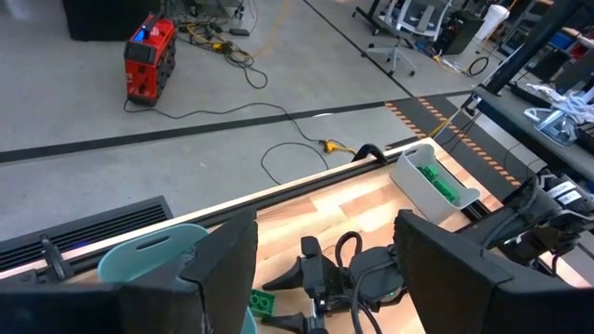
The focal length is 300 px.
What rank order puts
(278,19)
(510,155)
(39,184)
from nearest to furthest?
(39,184) < (510,155) < (278,19)

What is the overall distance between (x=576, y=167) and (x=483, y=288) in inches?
46.03

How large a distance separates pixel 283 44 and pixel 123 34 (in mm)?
1479

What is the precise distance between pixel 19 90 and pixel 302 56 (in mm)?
2234

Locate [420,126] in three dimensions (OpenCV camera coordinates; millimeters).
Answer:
(1152, -411, 2846)

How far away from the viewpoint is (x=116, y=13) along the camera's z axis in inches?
82.33

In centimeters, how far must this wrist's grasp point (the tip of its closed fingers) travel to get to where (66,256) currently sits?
48.2

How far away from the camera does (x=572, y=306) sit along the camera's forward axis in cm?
4.3

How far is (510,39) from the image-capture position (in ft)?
15.32

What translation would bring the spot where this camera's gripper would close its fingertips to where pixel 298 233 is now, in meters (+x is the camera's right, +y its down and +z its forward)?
(-0.012, 0.107, 0.487)

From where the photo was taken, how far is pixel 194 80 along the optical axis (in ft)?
7.32

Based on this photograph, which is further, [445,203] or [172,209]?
[172,209]

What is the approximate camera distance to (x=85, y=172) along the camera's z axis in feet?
4.78

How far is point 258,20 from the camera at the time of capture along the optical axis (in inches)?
129.92

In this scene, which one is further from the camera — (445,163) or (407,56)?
(407,56)

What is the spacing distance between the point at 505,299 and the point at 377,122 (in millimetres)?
2715

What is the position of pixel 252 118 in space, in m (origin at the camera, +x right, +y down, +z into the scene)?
(-0.332, -0.367, 2.141)

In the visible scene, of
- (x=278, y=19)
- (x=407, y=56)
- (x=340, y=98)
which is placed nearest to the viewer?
(x=340, y=98)

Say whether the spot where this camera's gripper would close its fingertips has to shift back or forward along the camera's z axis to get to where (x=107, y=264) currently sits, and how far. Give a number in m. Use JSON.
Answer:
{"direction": "forward", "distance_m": 0.273}

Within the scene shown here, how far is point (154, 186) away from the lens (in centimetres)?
152.5

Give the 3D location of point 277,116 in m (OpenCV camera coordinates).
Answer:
(-0.168, -0.399, 2.249)

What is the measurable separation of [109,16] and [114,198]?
145.7 cm

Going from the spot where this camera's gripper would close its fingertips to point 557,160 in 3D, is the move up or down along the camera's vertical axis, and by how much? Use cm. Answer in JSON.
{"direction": "up", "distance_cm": 5.0}

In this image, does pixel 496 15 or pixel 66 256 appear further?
pixel 496 15

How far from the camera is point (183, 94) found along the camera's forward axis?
208.1 cm

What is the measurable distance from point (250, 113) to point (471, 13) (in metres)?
3.88

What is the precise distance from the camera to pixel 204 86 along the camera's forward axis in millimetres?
2216
